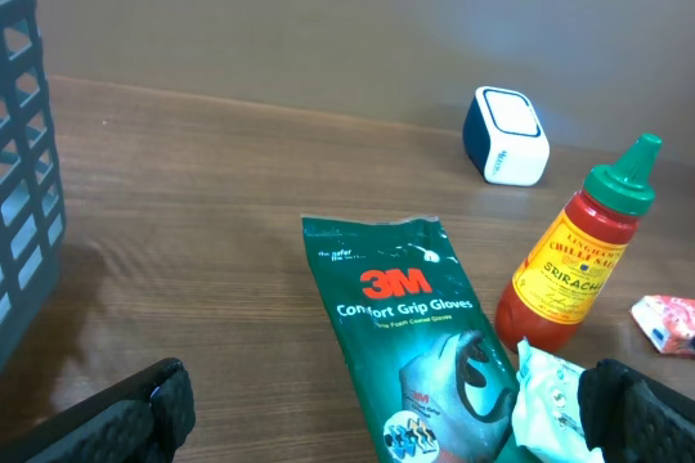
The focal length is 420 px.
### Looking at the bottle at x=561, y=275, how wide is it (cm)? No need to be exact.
Maybe 5 cm.

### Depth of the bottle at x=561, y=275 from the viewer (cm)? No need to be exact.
I'd estimate 29 cm.

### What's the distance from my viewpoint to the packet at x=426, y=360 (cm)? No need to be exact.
I'd estimate 28 cm.

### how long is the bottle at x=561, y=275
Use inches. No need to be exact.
Best guess, 7 in.

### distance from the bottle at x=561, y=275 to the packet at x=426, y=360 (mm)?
Approximately 112 mm.

